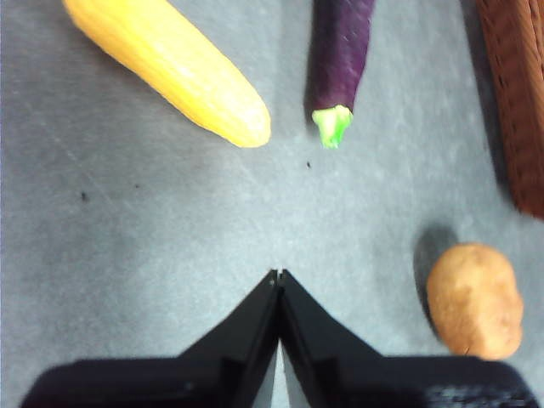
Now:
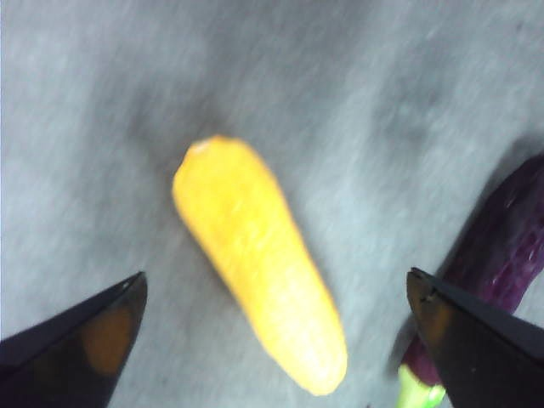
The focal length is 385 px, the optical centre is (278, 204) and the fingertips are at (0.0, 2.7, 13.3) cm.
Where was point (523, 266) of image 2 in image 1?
[357, 4]
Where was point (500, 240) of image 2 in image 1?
out of view
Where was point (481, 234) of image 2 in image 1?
[323, 2]
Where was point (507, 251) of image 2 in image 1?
out of view
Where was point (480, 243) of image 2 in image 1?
[325, 8]
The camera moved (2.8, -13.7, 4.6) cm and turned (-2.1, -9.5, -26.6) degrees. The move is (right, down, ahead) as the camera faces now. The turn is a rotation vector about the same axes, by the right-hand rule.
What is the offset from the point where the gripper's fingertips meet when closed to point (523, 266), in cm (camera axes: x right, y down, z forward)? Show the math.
Same point in image 1: (357, 4)
Lens distortion: small
Corrected for the turn = (357, 4) rotated by (2.1, 9.5, 26.6) degrees = (521, 49)
Disparity in y = 49 − 266 = -217 px
Pixels from centre = 49 − 204 = -155 px
Depth = (focal length × move down − pixels from centre × move ahead) ÷ disparity = (385 × (-13.7) − (-155) × 4.6) ÷ (-217) = (-5274.5 − (-713)) ÷ (-217) = -4561.5 ÷ (-217) = 21.0 cm
Right of the camera ≈ 13.2 cm
Down from the camera ≈ 3.4 cm
From the fingertips = (right, down, depth) − fingertips = (13.2, 3.4, 21.0) − (0.0, 2.7, 13.3) = (13.2, 0.7, 7.7) cm
Between the fingers? no
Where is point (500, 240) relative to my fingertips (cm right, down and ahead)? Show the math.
Same point in image 1: out of view, so can't triangulate
Depth ≈ 21.3 cm
Right of the camera = (x − centre x) × depth ÷ focal length = (500 − 278) × 21.3 ÷ 385 = 12.3 cm
Down from the camera = (y − centre y) × depth ÷ focal length = (240 − 204) × 21.3 ÷ 385 = 2.0 cm
From the fingertips = (right, down, depth) − fingertips = (12.3, 2.0, 21.3) − (0.0, 2.7, 13.3) = (12.3, -0.7, 8.0) cm
Between the fingers? no
